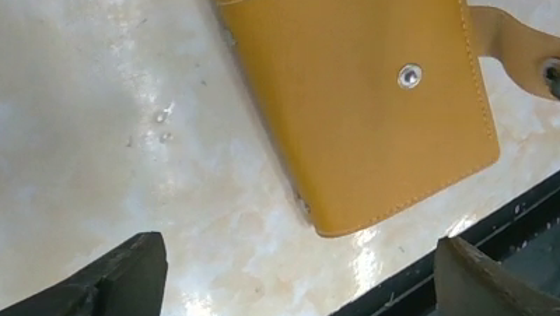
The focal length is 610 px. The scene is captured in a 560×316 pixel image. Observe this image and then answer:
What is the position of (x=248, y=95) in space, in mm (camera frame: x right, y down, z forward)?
(-11, -21, 208)

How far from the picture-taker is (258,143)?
21.6 cm

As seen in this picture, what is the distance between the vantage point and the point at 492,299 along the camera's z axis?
4.05 inches

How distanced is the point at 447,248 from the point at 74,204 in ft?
0.358

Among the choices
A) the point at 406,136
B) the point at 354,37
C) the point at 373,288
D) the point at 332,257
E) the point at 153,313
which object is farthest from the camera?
the point at 373,288

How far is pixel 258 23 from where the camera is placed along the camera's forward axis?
18.4cm

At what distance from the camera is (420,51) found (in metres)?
0.200

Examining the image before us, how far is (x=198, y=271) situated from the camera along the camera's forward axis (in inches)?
8.49

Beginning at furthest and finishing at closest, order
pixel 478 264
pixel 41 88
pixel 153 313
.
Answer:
pixel 41 88 > pixel 153 313 > pixel 478 264

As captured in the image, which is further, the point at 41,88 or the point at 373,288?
the point at 373,288

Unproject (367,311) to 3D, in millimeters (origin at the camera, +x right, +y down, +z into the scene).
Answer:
(42, 73, 287)

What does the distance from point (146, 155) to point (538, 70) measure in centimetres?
12.6

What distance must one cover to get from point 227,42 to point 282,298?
10.8 cm

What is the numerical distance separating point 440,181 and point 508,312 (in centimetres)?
13.7

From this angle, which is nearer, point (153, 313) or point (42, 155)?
point (153, 313)

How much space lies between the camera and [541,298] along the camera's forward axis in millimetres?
100

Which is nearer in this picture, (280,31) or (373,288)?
(280,31)

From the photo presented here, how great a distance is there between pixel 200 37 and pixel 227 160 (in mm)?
43

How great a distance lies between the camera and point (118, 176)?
18.8 cm

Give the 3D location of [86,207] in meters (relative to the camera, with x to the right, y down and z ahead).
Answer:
(-0.058, 0.015, 0.184)

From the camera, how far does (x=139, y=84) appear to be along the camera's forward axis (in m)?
0.184

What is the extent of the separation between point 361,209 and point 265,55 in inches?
2.83

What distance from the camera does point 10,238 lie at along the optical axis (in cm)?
17.3
